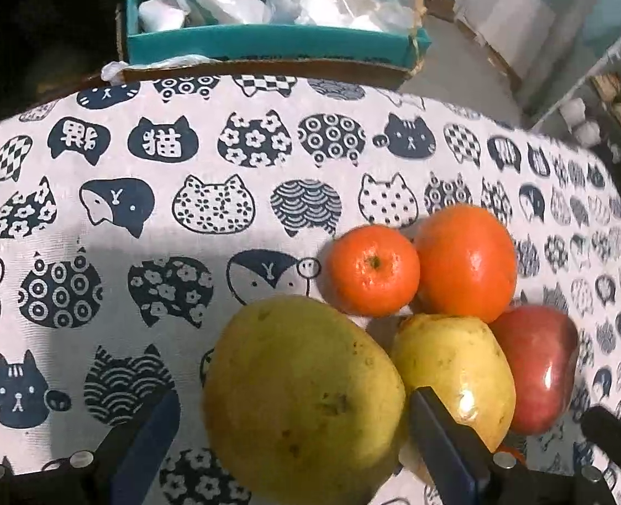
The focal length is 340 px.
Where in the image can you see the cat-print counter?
[183,174]

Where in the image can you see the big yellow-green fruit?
[305,406]

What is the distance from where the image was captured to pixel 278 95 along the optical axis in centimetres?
19.1

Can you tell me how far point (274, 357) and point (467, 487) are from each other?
2.54 inches

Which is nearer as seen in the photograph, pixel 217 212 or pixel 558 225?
pixel 217 212

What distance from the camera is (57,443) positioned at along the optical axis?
0.090 m

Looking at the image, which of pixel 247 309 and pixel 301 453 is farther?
pixel 247 309

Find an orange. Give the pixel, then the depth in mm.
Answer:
[465,263], 147 mm

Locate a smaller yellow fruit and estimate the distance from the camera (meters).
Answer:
(459,373), 0.112 meters

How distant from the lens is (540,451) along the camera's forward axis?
0.169 meters

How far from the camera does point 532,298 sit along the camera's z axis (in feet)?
0.720

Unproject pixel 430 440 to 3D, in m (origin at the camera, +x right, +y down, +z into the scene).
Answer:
(0.037, 0.054, 0.085)

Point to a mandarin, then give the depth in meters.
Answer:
[374, 268], 0.141 meters

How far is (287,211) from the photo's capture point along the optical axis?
0.178 meters

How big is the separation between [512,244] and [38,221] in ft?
0.770

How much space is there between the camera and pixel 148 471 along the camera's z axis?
2.79 inches

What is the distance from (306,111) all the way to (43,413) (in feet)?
0.675

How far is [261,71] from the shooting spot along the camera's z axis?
324 mm

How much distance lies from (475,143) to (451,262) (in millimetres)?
141

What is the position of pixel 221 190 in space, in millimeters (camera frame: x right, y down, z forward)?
(-45, -32, 168)

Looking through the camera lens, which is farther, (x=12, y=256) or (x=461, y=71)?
(x=461, y=71)

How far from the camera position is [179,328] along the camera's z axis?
13.3 centimetres
